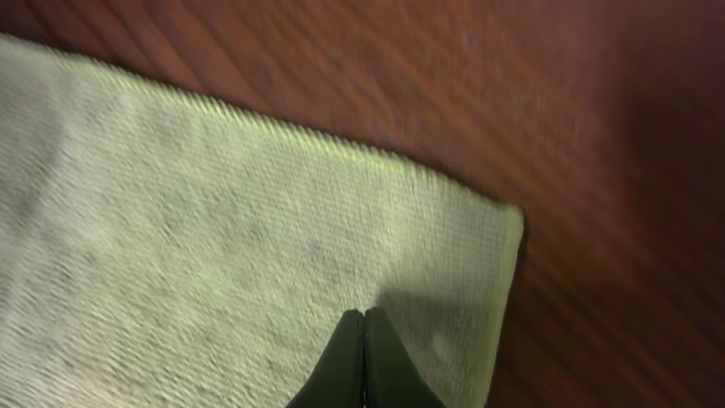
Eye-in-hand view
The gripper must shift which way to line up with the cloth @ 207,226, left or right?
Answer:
left
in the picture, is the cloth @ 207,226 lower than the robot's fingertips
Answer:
no
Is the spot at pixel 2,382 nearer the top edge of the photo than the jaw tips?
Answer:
no
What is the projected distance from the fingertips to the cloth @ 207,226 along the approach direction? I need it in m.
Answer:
0.032
